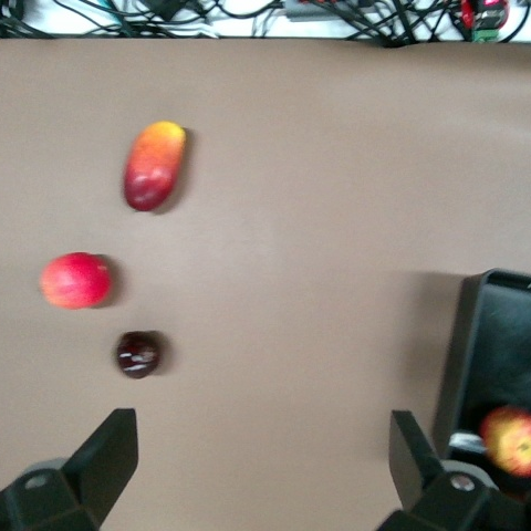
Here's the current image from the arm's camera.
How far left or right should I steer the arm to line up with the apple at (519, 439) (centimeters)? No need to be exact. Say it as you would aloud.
right: twenty-six centimetres
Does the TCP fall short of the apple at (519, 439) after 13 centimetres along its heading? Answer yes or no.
yes
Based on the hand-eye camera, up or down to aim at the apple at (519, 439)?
down
